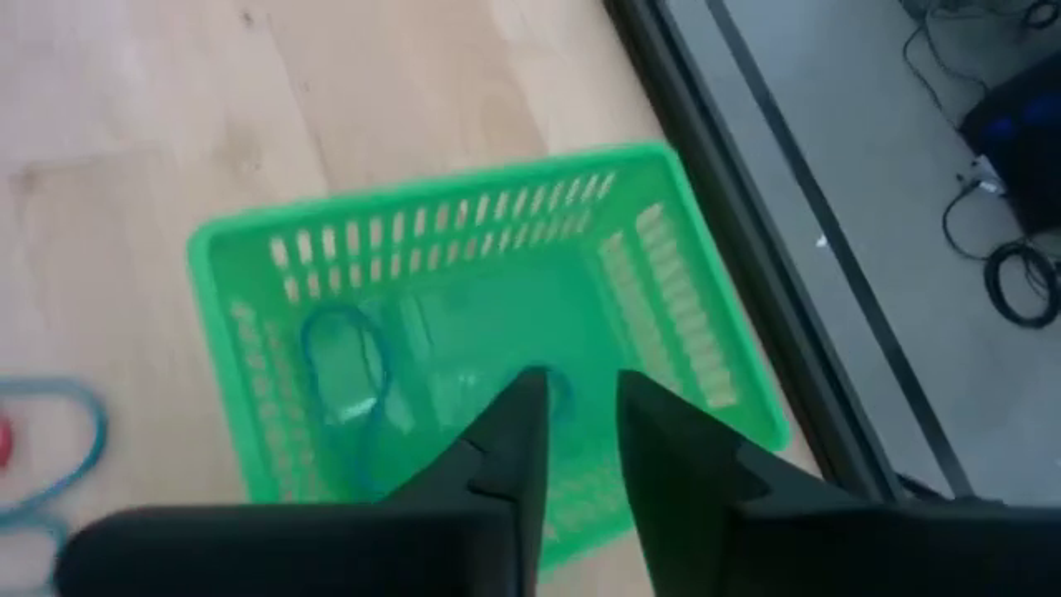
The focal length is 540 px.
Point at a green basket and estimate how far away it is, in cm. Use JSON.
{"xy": [518, 266], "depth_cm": 21.7}
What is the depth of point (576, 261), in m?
0.225
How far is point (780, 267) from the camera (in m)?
0.244
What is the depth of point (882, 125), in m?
1.698
